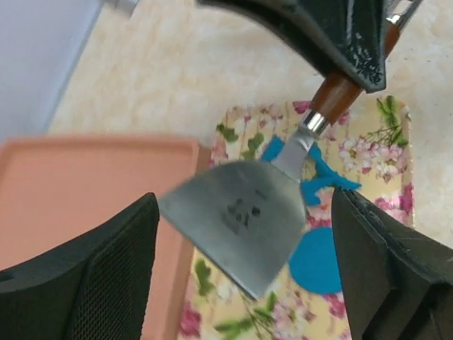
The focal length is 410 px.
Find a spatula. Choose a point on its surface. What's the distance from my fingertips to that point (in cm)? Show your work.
Where the fingertips would meet: pixel (250, 201), depth ≈ 14.9 cm
Spatula: pixel (236, 208), depth ≈ 25.6 cm
Ahead = object depth - fingertip depth = 25.6 - 14.9 = 10.7 cm
Right of the fingertips ≈ -0.8 cm
Down from the fingertips ≈ 1.9 cm
Distance = √(ahead² + right² + down²) = √(10.7² + (-0.8)² + 1.9²) = 10.9 cm
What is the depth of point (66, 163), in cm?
55.7
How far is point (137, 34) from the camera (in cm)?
64.4
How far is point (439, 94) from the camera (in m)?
0.423
